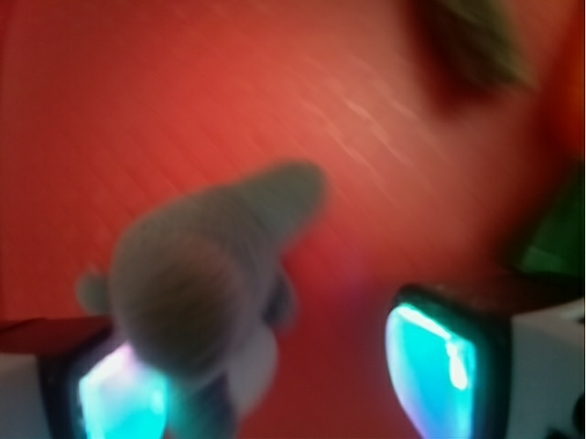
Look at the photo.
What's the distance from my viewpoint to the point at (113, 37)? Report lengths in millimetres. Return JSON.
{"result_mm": 80}
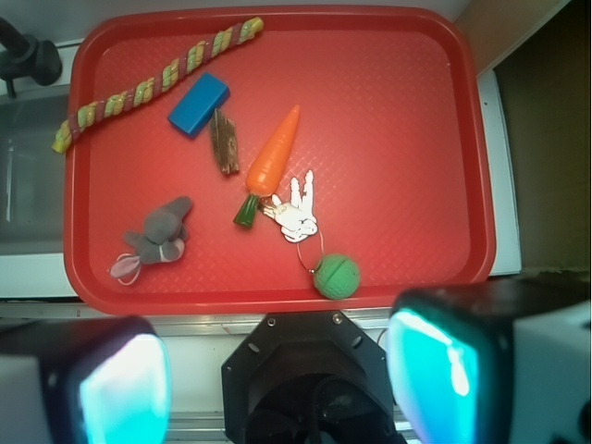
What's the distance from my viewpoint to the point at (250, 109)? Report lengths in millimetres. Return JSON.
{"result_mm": 294}
